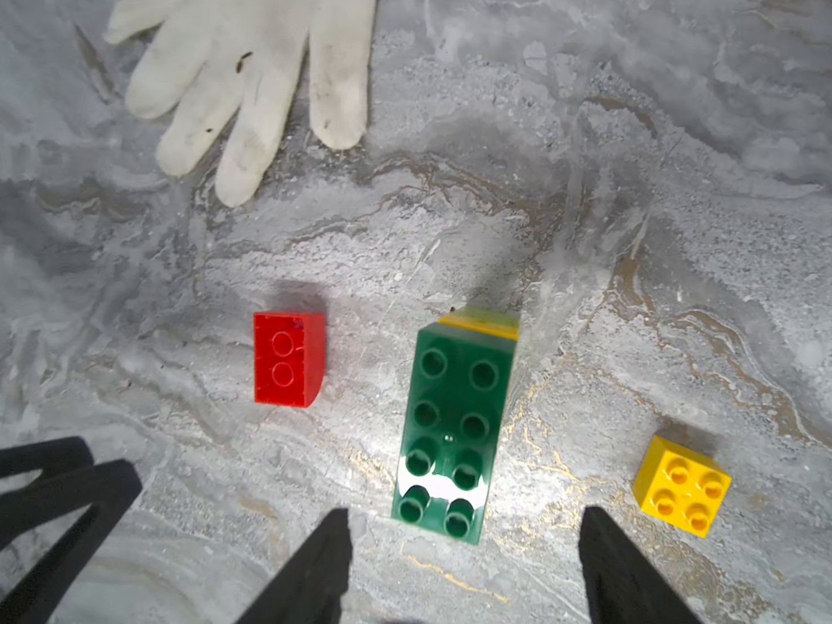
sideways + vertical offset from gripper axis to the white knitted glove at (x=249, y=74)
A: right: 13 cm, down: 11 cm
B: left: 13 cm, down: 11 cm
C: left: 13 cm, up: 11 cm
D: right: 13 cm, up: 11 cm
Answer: C
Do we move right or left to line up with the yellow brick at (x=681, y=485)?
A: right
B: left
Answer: A
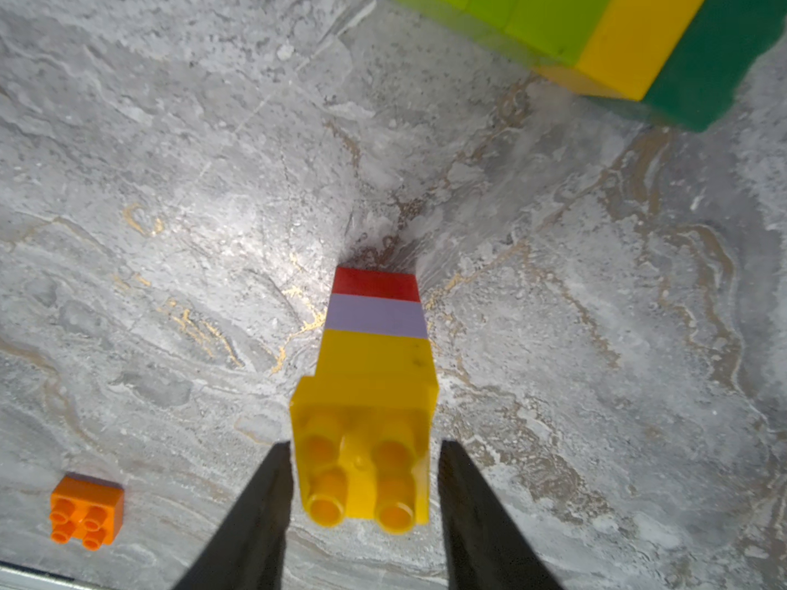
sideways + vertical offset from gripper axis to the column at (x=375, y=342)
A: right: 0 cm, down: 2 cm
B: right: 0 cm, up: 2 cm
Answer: B
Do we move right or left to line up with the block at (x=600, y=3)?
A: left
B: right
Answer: B
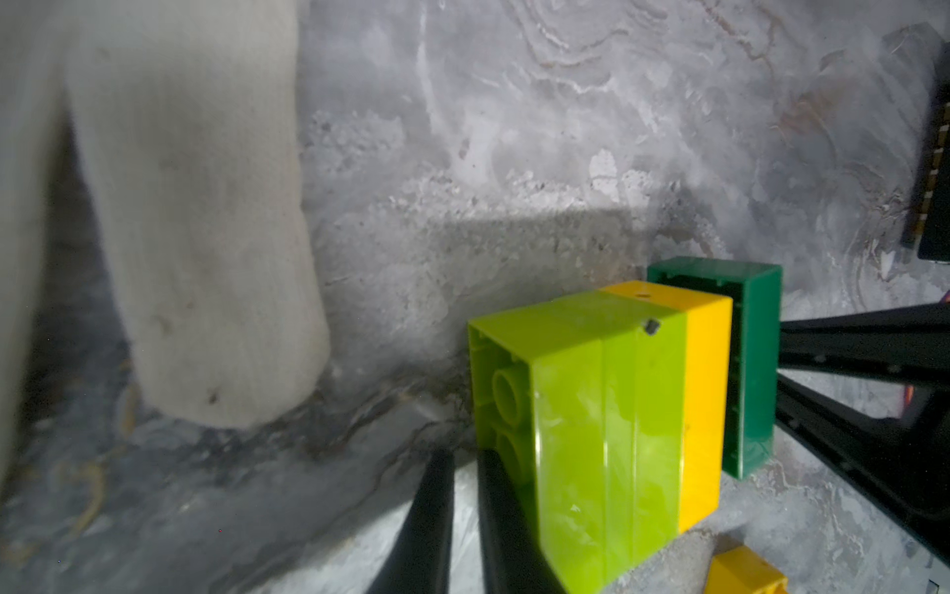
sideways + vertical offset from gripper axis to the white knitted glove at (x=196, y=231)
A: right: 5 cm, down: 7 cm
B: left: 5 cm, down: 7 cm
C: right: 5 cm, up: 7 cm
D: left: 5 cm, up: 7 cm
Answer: D
